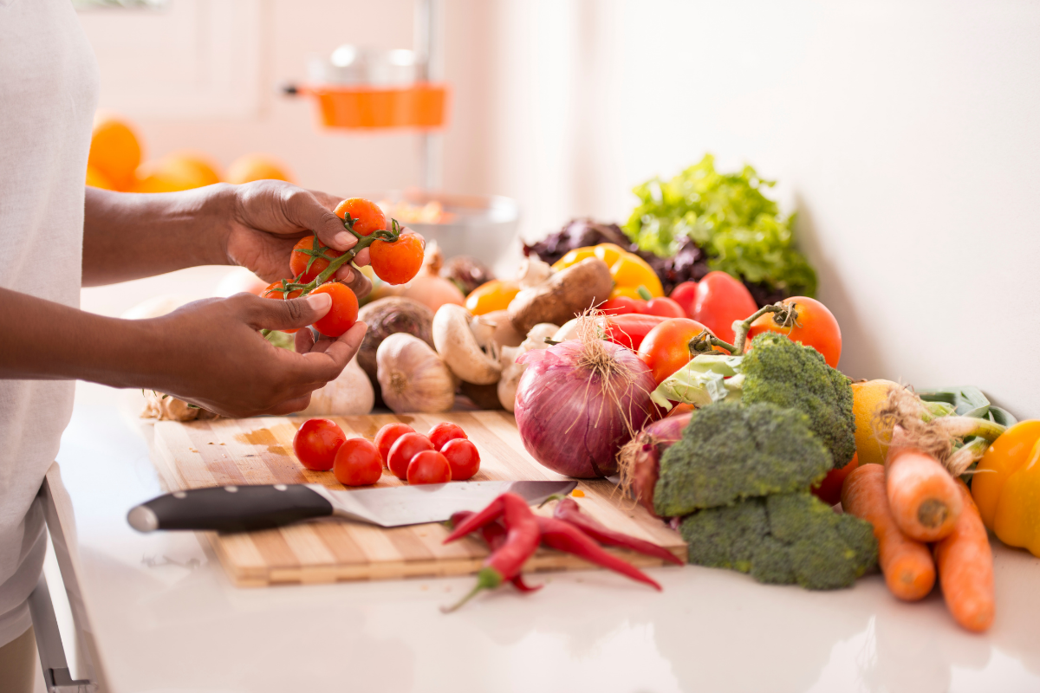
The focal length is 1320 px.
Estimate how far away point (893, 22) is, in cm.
112.7
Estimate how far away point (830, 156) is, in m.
1.228
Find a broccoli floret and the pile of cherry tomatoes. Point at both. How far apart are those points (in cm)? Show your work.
Broccoli floret: pixel (783, 540), depth ~ 81.6 cm
Pile of cherry tomatoes: pixel (388, 452), depth ~ 97.5 cm
Gap across the image ~ 26.4 cm
Depth gap = 97.5 - 81.6 = 15.9 cm
Straight-line distance = sqrt(gap across the image**2 + depth gap**2) = sqrt(26.4**2 + 15.9**2) = 30.8 cm
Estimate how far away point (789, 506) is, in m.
0.814
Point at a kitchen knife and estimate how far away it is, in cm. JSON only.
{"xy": [327, 503], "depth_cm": 85.2}
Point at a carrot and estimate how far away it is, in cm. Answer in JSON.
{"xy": [967, 568], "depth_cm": 78.9}
